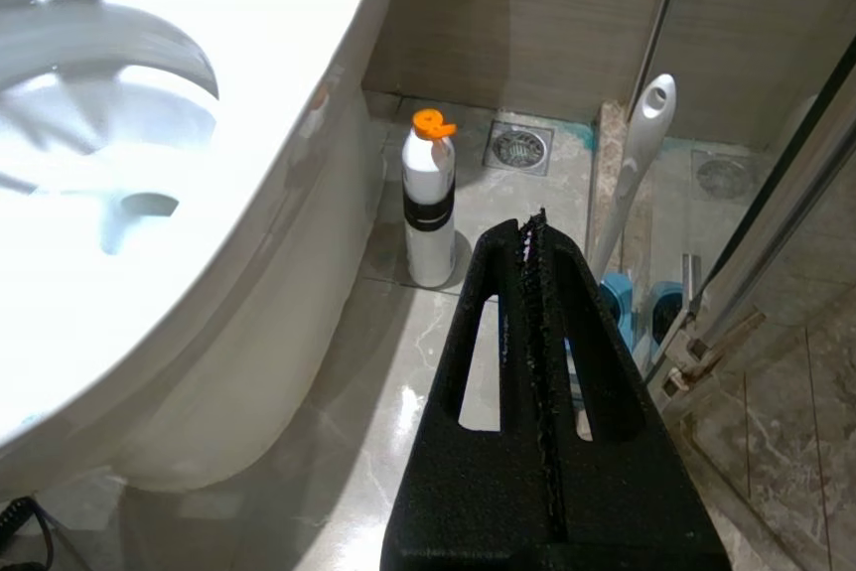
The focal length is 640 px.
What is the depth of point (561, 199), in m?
0.899
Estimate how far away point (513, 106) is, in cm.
96.4
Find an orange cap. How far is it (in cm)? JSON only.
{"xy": [433, 130], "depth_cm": 60.6}
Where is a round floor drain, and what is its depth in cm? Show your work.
Pixel: (517, 147)
Opposite edges: (493, 149), (544, 149)
Size in pixels = 544 - 493 = 51 px
Physical size ≈ 7.6 cm
Distance = focal length × physical size / size in pixels = 640 × 7.6 / 51 = 95.4 cm
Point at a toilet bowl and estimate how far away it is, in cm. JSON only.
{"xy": [102, 165], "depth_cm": 58.5}
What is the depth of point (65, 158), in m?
0.569
